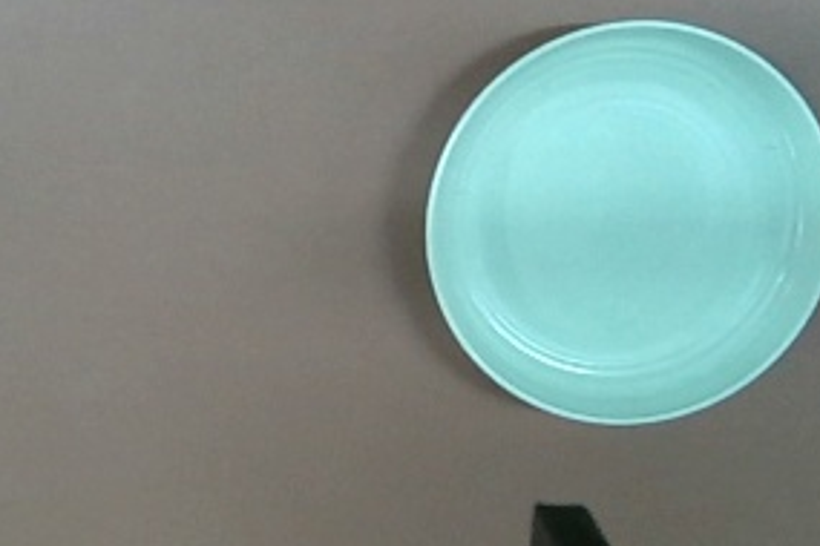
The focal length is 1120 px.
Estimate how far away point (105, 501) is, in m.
0.579
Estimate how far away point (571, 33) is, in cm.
54.1
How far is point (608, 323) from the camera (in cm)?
55.6
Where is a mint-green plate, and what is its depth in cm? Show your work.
Pixel: (631, 219)
Endpoints: (485, 369), (780, 75)
Size in the image = sqrt((780 - 485)^2 + (369 - 75)^2) = 416 px
Real size ≈ 19.7 cm
Depth = focal length * real size / size in the image = 1120 * 19.7 / 416 = 53.0 cm
